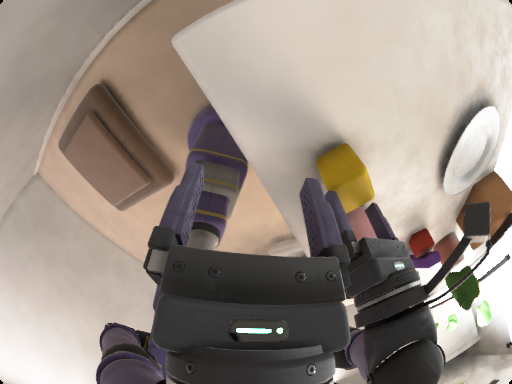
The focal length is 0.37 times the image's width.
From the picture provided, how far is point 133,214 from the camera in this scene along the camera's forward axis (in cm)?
173.0

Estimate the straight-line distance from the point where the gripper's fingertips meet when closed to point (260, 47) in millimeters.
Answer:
127

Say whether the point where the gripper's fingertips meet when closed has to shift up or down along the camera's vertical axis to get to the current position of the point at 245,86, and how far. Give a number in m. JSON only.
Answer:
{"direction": "up", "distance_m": 0.096}

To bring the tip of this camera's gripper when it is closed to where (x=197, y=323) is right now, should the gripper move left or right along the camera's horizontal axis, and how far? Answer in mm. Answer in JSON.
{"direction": "left", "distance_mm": 17}

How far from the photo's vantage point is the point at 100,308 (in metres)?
1.52

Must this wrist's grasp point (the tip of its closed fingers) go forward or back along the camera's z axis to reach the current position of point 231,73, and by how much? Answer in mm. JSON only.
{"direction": "forward", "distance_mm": 30}

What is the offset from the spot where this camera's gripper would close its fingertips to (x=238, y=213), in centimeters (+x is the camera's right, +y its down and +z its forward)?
(-15.8, 20.4, 160.0)

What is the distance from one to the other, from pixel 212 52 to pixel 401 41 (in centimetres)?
20.6

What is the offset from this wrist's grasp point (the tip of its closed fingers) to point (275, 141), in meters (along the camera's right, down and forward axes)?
(0.024, -0.050, 0.085)

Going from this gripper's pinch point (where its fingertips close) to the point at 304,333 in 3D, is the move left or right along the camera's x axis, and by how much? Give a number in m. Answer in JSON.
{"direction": "right", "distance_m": 0.017}

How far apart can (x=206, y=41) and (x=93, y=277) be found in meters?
2.80

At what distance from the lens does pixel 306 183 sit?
126 mm

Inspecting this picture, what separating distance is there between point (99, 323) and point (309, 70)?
2923 millimetres

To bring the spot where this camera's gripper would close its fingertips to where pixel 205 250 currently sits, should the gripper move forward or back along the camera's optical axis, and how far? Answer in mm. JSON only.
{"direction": "back", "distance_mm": 63}

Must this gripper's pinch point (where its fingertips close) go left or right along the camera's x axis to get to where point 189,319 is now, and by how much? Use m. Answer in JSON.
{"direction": "left", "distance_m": 0.019}

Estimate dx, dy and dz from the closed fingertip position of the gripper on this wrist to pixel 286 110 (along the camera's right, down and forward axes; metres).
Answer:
(0.034, -0.078, 0.059)

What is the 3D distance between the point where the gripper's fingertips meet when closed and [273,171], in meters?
0.12

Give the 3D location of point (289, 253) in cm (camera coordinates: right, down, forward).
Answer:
(34.1, 62.6, 185.9)

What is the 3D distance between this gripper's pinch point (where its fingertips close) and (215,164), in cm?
63.7

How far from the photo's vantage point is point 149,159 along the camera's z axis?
115.2 centimetres
